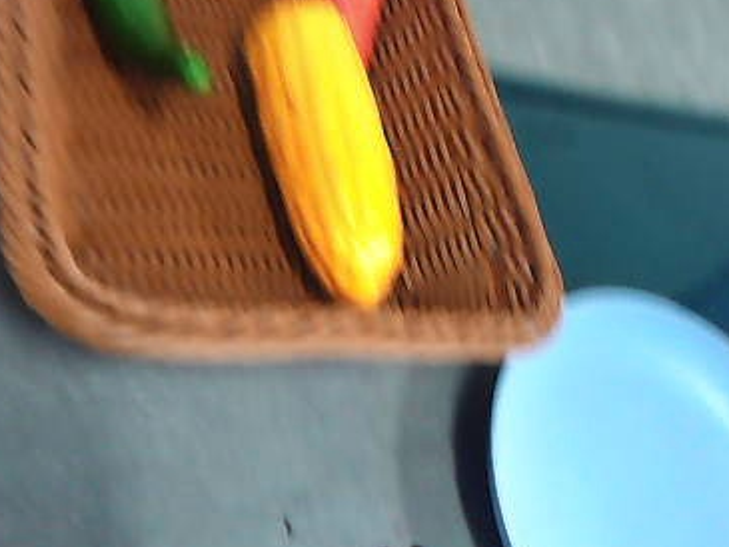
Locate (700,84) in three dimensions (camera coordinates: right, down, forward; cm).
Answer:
(21.9, -12.3, 59.9)

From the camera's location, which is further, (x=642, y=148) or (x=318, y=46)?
(x=642, y=148)

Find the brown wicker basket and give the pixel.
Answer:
(228, 304)

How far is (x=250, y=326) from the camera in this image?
267mm

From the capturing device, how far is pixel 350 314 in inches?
11.42

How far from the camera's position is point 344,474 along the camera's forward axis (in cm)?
32.7

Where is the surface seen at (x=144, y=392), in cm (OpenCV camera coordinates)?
(-7.4, 4.0, 30.7)

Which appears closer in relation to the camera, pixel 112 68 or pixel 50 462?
pixel 50 462

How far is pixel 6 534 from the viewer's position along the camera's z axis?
0.265 m

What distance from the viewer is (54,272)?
0.244m

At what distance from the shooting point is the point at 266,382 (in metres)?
0.331

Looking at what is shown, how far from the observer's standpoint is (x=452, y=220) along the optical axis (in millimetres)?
375

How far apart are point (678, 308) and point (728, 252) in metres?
0.071

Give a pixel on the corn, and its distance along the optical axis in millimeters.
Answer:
[322,148], 342 millimeters

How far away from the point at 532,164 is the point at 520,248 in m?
0.126

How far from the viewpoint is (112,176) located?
33.7 centimetres

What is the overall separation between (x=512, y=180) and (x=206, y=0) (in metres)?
0.156

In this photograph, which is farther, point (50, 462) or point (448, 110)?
point (448, 110)

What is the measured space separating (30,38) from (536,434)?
0.785ft

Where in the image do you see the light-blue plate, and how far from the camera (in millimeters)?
(672, 518), 391 millimeters

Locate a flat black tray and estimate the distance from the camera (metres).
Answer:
[658,202], 0.507 metres
